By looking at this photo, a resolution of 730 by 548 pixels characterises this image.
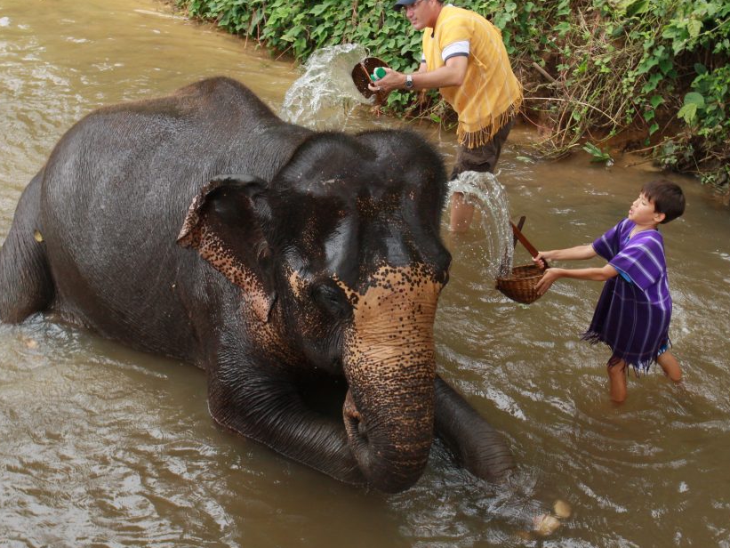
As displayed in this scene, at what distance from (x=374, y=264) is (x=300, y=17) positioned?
7390 millimetres

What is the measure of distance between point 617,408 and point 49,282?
340 centimetres

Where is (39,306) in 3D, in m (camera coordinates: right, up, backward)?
(-2.01, -0.20, -4.82)

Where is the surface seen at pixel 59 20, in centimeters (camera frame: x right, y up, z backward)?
(-418, 346, -1067)

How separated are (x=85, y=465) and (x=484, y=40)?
363cm

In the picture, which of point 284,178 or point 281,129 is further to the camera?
point 281,129

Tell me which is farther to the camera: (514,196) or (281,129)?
(514,196)

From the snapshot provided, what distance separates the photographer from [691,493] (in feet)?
11.8

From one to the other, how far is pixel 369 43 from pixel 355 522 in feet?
20.7

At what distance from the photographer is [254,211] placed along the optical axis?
3.24 meters

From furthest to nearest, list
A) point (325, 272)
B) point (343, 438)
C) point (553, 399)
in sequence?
point (553, 399) > point (343, 438) > point (325, 272)

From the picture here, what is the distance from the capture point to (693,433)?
3.98 meters

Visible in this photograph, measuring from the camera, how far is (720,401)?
13.8 ft

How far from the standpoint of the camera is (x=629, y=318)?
3954mm

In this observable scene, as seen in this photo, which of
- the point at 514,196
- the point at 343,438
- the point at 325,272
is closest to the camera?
the point at 325,272

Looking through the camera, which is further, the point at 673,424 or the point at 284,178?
the point at 673,424

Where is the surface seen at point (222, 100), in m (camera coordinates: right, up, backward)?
(-0.77, 0.93, -4.23)

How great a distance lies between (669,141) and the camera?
6958mm

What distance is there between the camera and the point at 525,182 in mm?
6836

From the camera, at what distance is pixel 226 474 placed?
3.64 metres

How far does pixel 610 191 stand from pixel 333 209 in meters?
4.32

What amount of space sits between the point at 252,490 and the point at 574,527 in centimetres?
141

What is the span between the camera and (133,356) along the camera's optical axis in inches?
179
